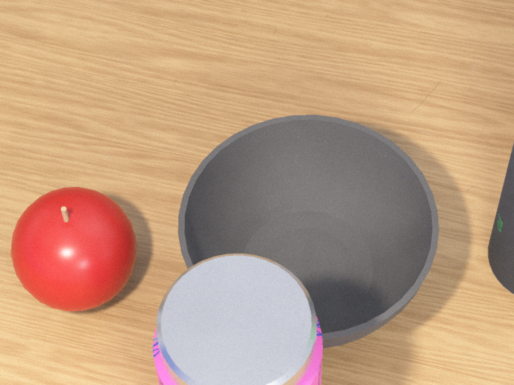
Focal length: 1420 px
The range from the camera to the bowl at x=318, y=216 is 0.710 meters.
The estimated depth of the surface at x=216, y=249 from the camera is 0.687 meters.
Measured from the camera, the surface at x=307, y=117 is 0.687 meters away.
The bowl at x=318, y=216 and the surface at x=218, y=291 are 0.170 meters apart.
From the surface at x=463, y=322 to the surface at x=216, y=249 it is 0.124 meters.
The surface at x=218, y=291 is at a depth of 0.548 meters.
